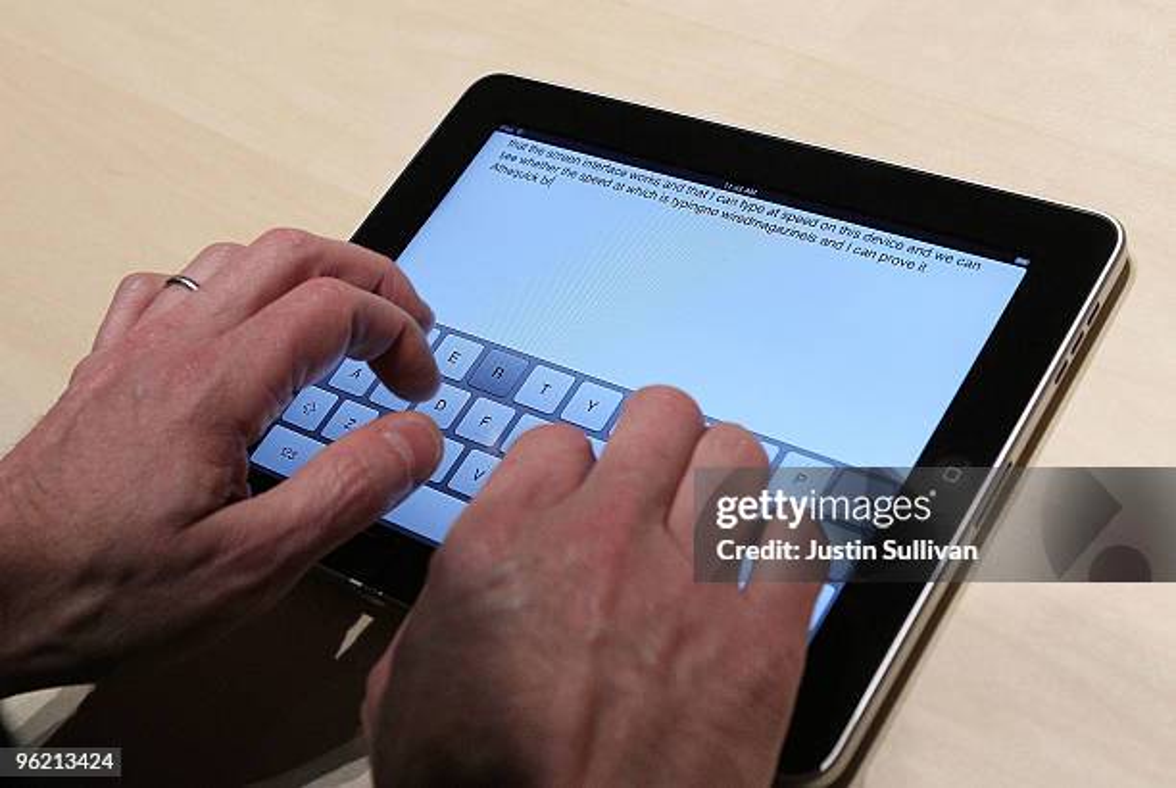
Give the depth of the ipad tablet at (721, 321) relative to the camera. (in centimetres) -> Around 67.8 cm
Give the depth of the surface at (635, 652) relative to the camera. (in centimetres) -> Around 58.1 cm
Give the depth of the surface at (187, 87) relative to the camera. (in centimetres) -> Around 85.7 cm
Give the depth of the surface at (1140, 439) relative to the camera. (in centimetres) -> Around 66.1 cm
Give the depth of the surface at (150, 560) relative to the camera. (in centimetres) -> Around 62.9 cm
